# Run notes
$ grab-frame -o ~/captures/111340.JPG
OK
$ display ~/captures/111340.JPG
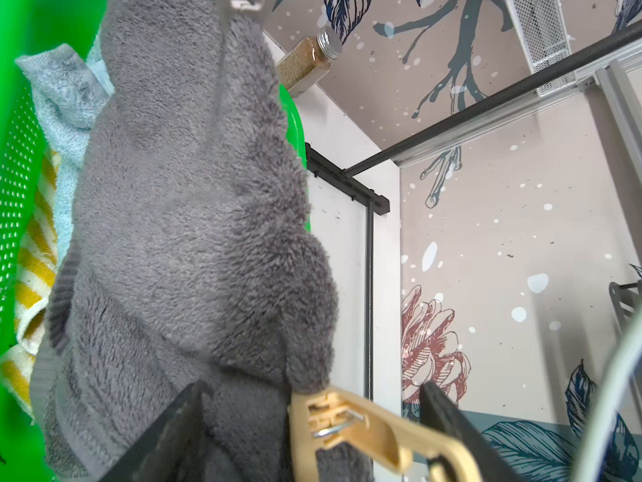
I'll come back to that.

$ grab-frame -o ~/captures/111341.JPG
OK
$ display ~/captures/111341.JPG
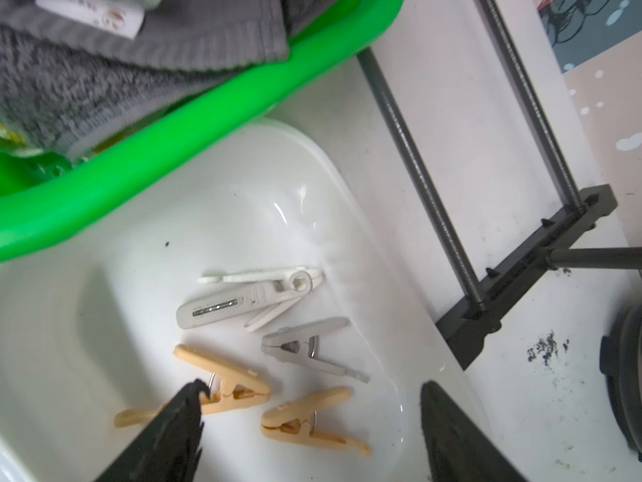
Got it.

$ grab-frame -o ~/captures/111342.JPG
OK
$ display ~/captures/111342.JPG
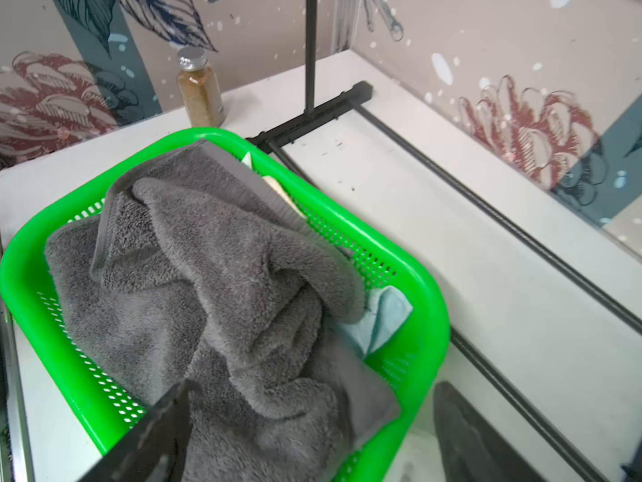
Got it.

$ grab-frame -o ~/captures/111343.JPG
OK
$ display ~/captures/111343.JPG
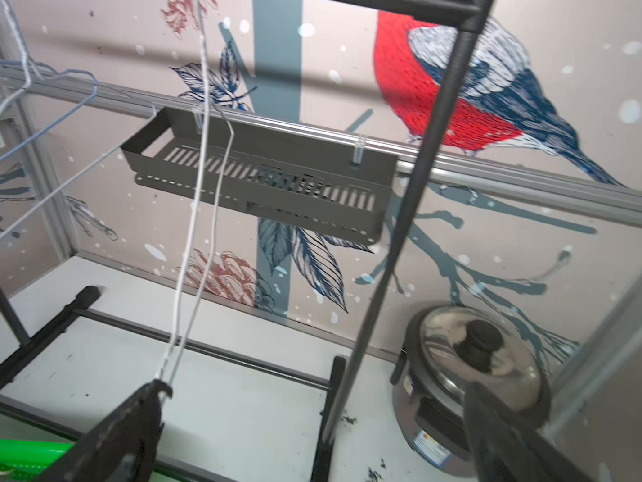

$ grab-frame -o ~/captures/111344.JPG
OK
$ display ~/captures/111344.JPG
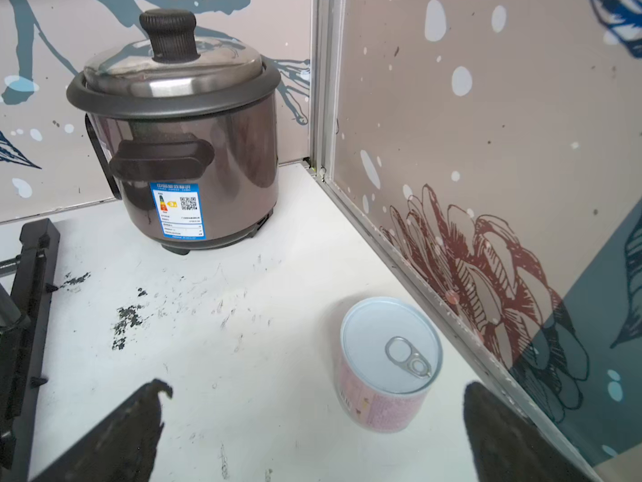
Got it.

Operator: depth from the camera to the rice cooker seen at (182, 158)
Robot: 26.2 centimetres.
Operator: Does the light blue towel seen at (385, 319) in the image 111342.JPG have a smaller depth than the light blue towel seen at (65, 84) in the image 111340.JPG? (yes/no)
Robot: No.
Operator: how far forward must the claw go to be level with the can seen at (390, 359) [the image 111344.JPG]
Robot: 9.2 centimetres.
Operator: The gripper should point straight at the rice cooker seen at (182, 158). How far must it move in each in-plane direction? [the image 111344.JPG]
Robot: 11.5 centimetres left, 1.8 centimetres up.
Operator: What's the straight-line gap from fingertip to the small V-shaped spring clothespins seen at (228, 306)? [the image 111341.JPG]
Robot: 10.0 centimetres.
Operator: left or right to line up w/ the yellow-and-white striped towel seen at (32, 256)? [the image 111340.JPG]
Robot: Left.
